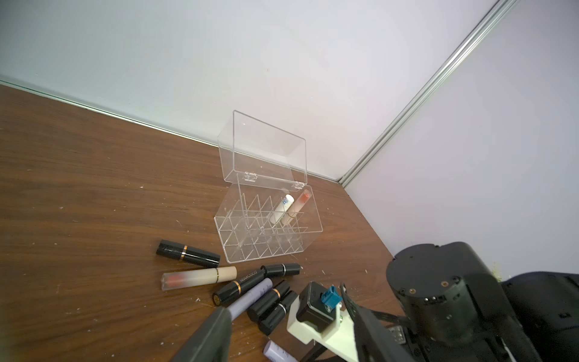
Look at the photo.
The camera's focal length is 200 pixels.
1. The cream-white tube @ column 282, row 210 closer than 60 cm to the fingertips? Answer yes or no.
Yes
